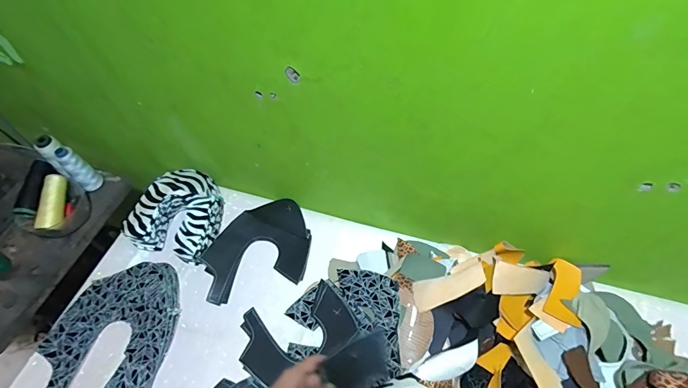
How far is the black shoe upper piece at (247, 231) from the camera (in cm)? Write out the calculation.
Endpoints: (201, 262), (310, 232)
Real span ≈ 21.7 cm
Span in pixels = sqrt((310 - 201)^2 + (262 - 232)^2) = 113 px
Focal length ≈ 370 px
Distance = focal length * real span / span in pixels = 370 * 21.7 / 113 = 71.1 cm
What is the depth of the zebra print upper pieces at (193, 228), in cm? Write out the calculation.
Endpoints: (199, 171), (145, 250)
Real span ≈ 18.9 cm
Span in pixels = sqrt((199 - 145)^2 + (250 - 171)^2) = 96 px
Distance = focal length * real span / span in pixels = 370 * 18.9 / 96 = 72.8 cm
